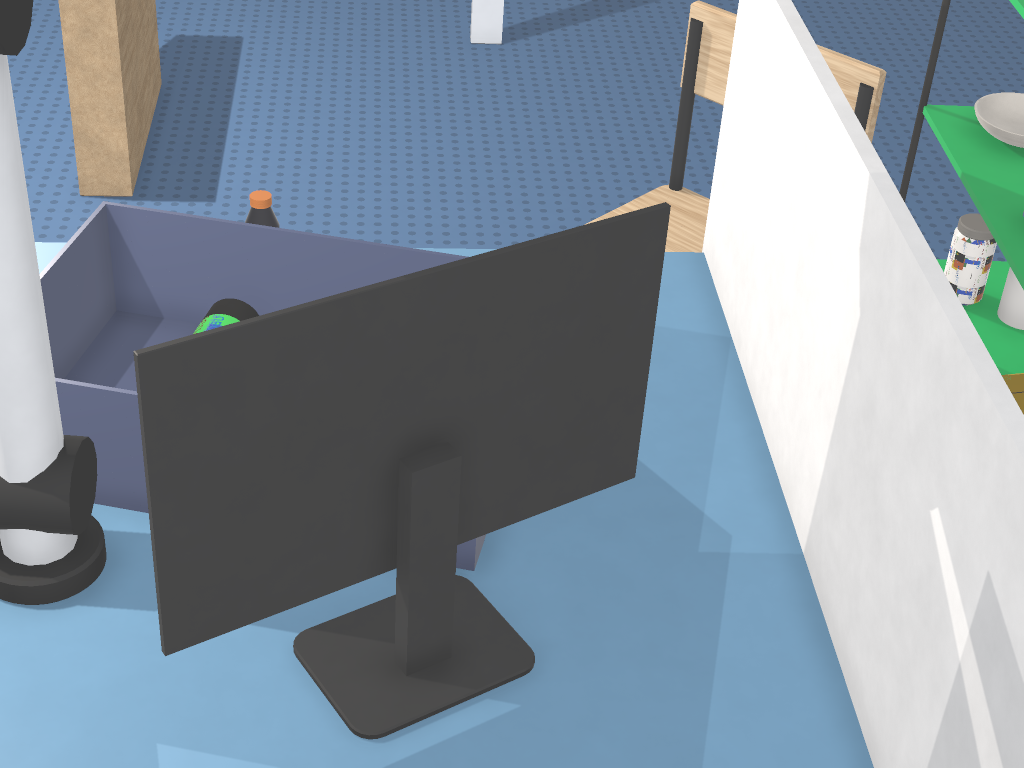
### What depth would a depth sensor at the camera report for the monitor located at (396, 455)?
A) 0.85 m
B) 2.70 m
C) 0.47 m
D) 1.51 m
D)

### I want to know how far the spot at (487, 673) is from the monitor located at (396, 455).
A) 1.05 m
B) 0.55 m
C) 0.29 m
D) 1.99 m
C)

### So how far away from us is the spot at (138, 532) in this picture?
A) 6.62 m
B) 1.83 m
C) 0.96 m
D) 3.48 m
B)

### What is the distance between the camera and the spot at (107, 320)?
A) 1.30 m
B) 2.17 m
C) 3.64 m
B)

